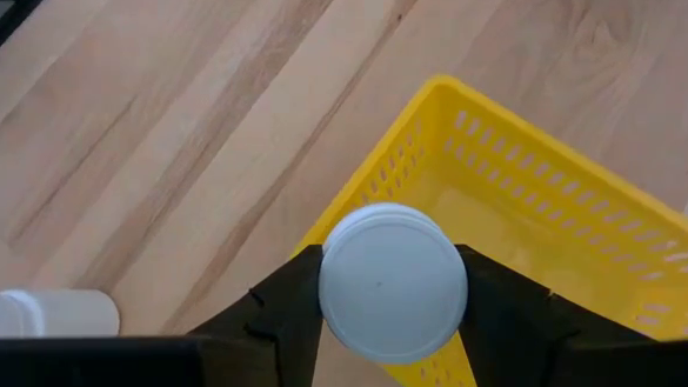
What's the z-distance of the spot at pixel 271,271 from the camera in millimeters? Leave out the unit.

209

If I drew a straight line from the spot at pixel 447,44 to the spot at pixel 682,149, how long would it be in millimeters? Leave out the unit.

141

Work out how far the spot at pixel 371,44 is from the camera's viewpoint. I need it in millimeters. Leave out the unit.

238

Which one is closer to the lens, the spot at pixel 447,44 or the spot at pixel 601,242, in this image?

spot at pixel 601,242

